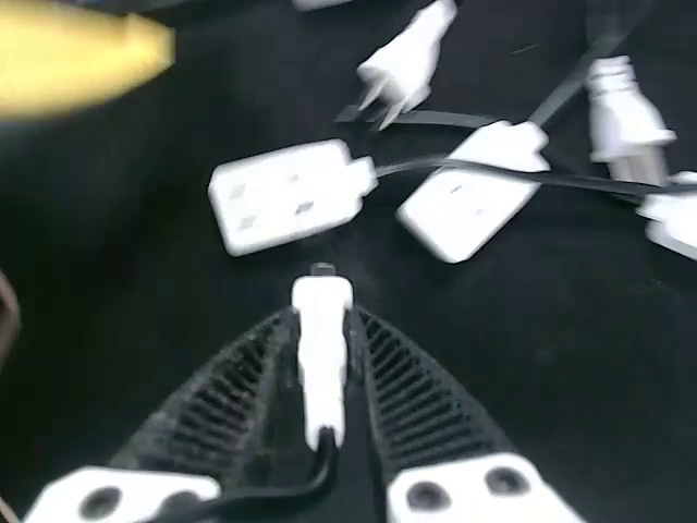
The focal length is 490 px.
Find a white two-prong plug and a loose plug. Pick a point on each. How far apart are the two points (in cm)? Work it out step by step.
White two-prong plug: pixel (323, 372), depth ≈ 11.9 cm
Loose plug: pixel (408, 60), depth ≈ 19.1 cm
Gap in the image plane ≈ 10.8 cm
Depth gap = 19.1 - 11.9 = 7.2 cm
Total distance = sqrt(gap in the image plane^2 + depth gap^2) = sqrt(10.8^2 + 7.2^2) = 13.0 cm
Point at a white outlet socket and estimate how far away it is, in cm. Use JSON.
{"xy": [285, 196], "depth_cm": 17.9}
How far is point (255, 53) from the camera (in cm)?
18.9
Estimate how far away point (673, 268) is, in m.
0.209
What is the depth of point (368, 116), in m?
0.193
